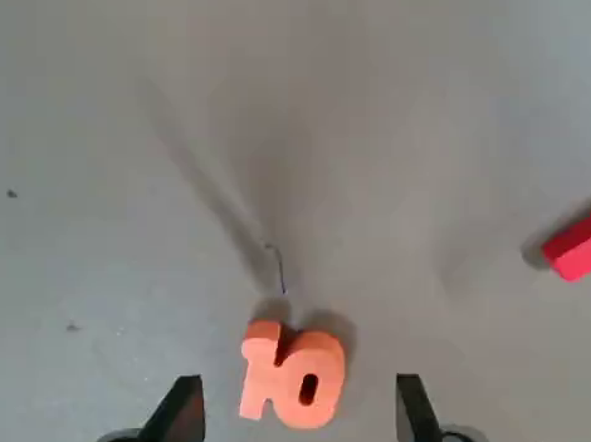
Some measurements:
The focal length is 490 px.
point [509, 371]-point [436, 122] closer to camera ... Point [436, 122]
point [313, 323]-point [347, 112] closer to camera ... Point [347, 112]
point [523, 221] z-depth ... 16.9 centimetres
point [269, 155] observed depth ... 16.9 centimetres
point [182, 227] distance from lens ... 18.0 centimetres
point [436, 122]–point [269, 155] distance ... 5.8 centimetres
